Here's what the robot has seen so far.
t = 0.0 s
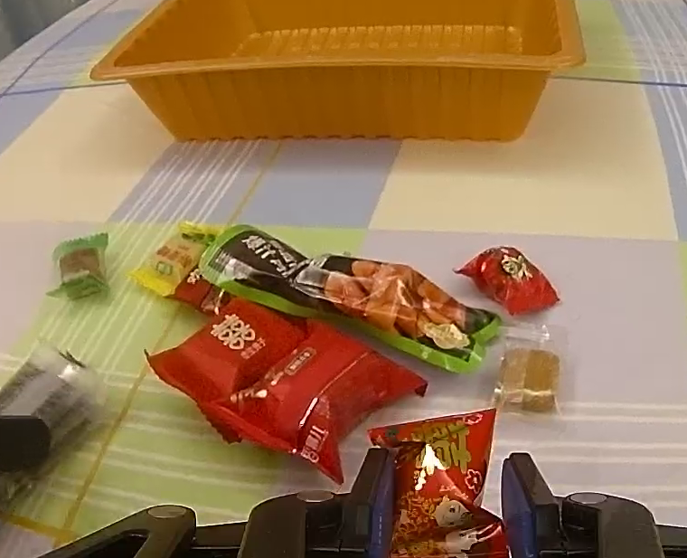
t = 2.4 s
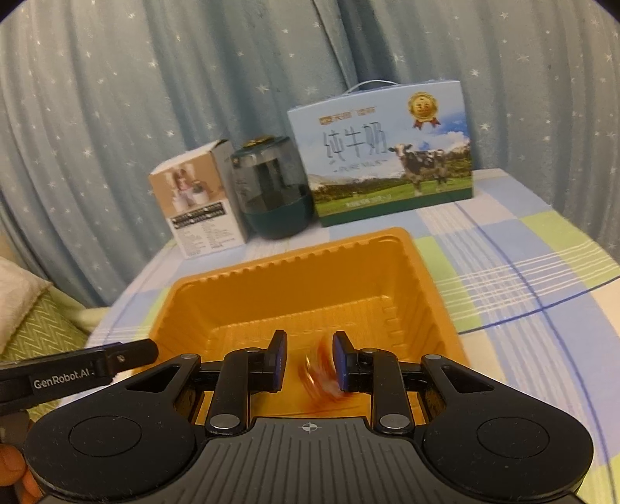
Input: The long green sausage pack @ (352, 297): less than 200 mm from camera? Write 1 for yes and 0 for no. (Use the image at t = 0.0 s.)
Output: 0
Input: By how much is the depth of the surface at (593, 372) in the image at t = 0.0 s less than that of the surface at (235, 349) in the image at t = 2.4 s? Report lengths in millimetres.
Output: 67
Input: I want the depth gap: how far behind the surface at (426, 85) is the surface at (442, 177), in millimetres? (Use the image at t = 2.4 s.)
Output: 78
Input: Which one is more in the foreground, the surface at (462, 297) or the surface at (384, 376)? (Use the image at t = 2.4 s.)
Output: surface at (384, 376)
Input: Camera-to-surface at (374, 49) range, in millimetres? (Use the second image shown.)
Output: 479
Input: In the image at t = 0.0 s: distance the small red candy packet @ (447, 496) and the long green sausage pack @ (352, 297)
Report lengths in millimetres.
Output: 124
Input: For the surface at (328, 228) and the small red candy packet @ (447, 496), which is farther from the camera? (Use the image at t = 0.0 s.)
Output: surface at (328, 228)
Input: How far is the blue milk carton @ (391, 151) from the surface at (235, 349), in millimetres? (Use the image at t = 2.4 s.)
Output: 357
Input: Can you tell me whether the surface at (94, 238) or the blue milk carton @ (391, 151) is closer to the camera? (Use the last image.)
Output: blue milk carton @ (391, 151)
